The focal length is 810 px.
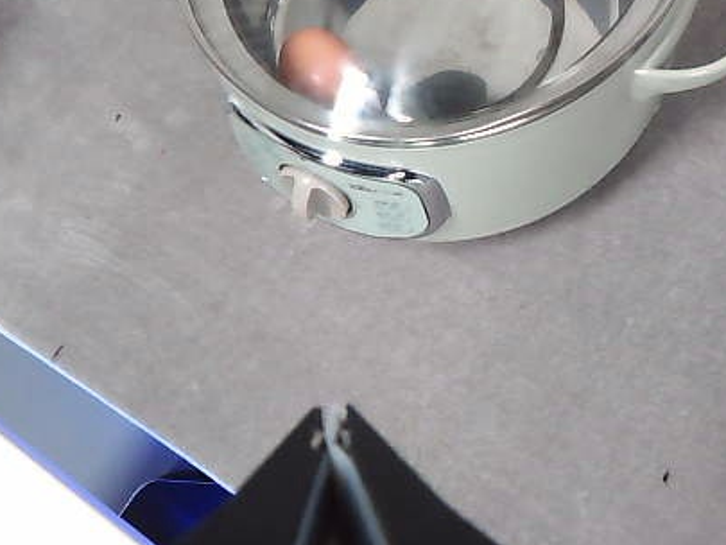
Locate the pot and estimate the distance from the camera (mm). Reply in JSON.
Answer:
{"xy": [517, 167], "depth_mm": 367}

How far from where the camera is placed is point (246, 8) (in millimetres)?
428

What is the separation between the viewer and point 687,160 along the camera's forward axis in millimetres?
460

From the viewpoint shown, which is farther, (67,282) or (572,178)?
(67,282)

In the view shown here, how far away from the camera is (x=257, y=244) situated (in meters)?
0.487

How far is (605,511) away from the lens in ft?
1.350

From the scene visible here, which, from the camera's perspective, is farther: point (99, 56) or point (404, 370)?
point (99, 56)

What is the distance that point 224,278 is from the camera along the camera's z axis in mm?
483

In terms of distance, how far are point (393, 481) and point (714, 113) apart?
42.8 cm

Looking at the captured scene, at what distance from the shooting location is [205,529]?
89 mm

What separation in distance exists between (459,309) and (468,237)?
49mm

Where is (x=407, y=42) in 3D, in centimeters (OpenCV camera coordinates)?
(2.6, -13.6, 47.6)

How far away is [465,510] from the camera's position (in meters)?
0.422

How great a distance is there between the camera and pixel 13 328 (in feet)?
1.614

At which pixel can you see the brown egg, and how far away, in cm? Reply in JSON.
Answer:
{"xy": [316, 60], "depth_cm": 46.3}

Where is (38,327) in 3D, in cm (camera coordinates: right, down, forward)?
(-19.9, 3.4, 49.1)

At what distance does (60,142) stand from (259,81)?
0.739ft

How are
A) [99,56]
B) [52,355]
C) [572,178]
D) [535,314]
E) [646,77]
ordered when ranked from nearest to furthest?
1. [646,77]
2. [572,178]
3. [535,314]
4. [52,355]
5. [99,56]

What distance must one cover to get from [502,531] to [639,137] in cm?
21.5
